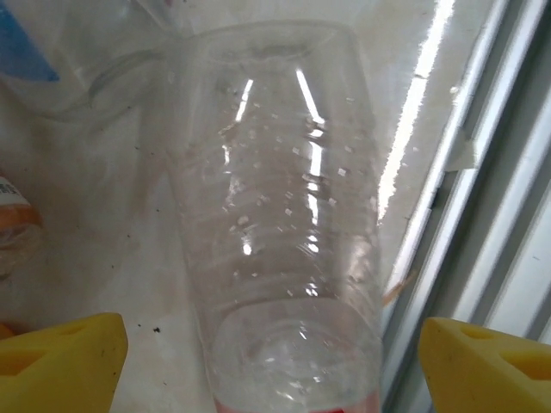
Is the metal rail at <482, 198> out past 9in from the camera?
No.
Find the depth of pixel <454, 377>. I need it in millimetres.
79mm.
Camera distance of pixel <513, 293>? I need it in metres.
0.154m.
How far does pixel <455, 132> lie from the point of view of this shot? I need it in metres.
0.141m.
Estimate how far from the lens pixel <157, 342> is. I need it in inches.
6.5in.
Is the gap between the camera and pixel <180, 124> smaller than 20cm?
Yes.
